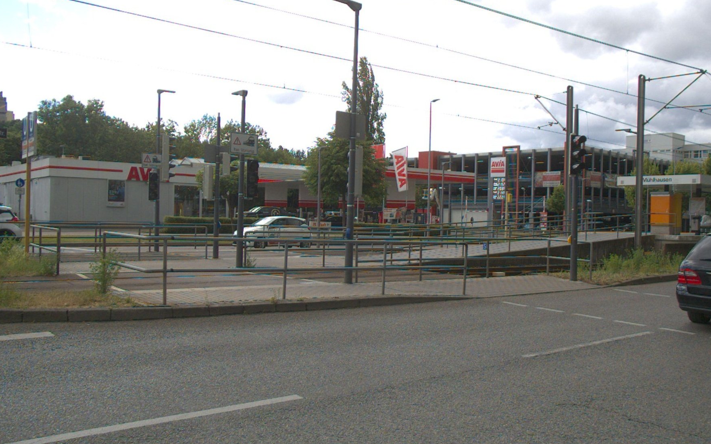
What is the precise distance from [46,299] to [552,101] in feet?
84.0

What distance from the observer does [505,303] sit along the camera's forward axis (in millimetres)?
11489

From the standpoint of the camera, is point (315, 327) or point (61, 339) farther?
point (315, 327)

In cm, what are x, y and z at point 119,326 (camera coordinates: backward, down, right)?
(-799, 123, -289)

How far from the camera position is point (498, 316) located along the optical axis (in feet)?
32.6

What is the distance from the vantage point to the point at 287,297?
32.8 feet

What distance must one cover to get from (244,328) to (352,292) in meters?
3.20

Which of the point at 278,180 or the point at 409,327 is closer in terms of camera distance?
the point at 409,327

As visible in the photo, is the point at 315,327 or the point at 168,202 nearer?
the point at 315,327

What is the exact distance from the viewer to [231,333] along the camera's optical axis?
7.93 meters

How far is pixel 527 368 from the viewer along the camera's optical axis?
6.71 metres

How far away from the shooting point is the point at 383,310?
33.0 feet

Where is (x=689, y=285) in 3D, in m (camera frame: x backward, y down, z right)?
(-9.26, 0.86, 4.73)

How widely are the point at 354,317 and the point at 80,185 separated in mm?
39710

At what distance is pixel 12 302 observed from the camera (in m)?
8.54

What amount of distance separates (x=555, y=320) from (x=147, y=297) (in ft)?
20.1

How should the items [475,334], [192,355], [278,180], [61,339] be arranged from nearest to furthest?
[192,355] → [61,339] → [475,334] → [278,180]

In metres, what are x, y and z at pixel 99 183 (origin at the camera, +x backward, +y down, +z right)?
(-45.06, -2.56, -17.75)

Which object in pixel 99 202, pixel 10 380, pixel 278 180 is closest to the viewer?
pixel 10 380

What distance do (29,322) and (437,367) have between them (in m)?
4.96

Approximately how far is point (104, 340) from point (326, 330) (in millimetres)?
2648

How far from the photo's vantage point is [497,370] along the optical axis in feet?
21.7

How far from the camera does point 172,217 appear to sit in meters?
48.3
